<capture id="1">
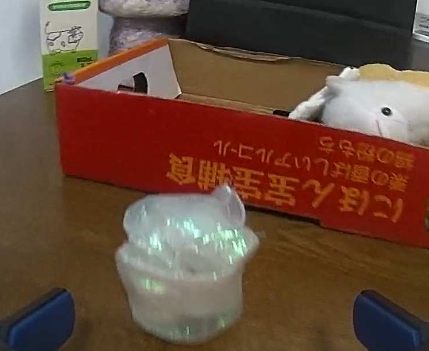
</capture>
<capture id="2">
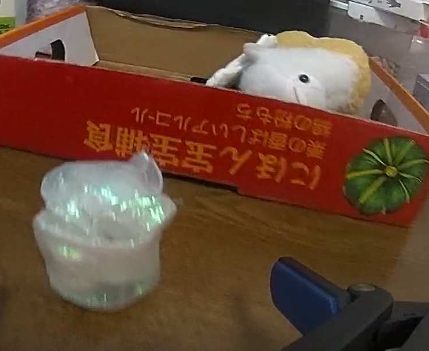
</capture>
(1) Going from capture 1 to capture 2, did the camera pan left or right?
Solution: right
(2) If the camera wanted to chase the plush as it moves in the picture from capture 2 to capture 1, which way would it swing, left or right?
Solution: right
